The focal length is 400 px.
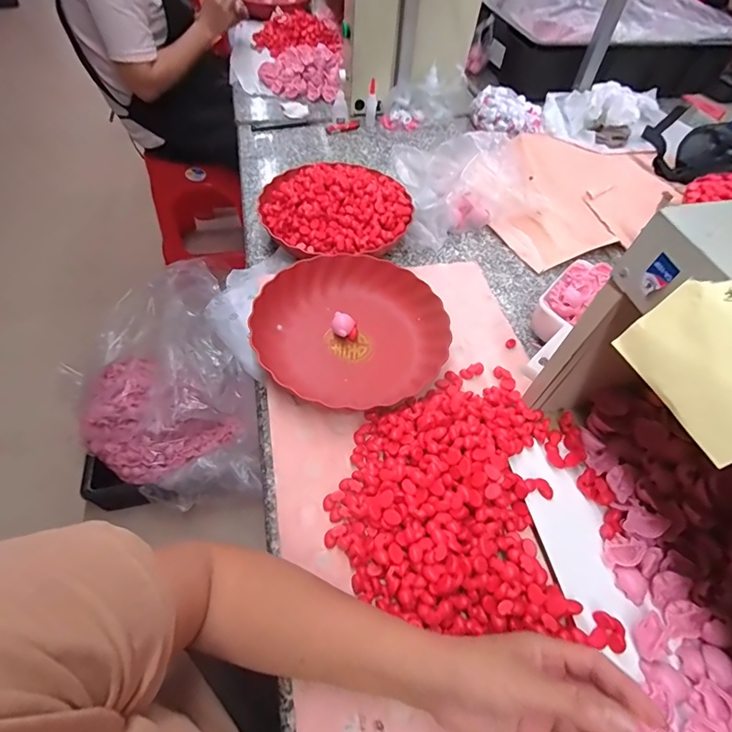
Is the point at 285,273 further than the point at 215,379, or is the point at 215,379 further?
the point at 215,379

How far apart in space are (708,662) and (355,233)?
1.935ft

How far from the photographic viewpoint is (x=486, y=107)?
2.840 ft

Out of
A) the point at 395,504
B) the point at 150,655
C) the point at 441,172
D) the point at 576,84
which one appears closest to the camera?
the point at 150,655

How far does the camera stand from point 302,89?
93.2cm

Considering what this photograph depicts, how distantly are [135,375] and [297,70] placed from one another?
899 mm

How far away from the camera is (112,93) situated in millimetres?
1015

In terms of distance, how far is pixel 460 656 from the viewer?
277 mm

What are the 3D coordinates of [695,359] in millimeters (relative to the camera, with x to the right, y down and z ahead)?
(199, -4, 242)

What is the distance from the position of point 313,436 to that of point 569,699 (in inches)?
12.16

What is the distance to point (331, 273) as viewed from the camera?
1.898ft

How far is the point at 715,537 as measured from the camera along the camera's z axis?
38.8cm

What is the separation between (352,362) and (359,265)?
0.149 metres

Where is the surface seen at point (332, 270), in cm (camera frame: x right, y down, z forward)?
(-4.8, -13.8, 57.7)

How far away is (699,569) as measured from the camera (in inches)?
14.44

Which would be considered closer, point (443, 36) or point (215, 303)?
point (215, 303)

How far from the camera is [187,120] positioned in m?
1.171

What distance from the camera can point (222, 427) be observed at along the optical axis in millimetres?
1124

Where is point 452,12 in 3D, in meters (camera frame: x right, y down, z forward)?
(0.181, -0.743, 0.844)

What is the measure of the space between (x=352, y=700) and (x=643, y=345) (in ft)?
1.151

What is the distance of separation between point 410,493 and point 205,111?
4.228 feet

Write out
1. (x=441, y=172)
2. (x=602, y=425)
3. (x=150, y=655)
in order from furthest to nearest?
(x=441, y=172) → (x=602, y=425) → (x=150, y=655)

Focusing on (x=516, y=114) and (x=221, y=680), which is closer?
(x=221, y=680)
